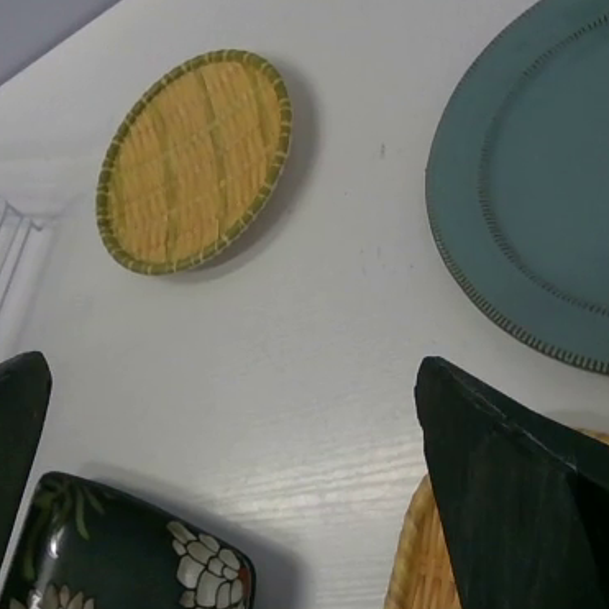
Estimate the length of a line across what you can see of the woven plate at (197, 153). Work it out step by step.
True size ≈ 17.6 cm
Opposite edges: (106, 249), (279, 76)
Size in pixels = √((279 − 106)² + (249 − 76)²) = 245 px
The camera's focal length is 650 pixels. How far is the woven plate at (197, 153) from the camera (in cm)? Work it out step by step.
Depth = focal length × true size / size in pixels = 650 × 17.6 / 245 = 46.7 cm
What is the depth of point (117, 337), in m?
0.476
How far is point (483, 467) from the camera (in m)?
0.104
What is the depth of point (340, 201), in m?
0.401
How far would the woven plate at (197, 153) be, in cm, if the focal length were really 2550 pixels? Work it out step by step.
Depth = focal length × true size / size in pixels = 2550 × 17.6 / 245 = 183.2 cm
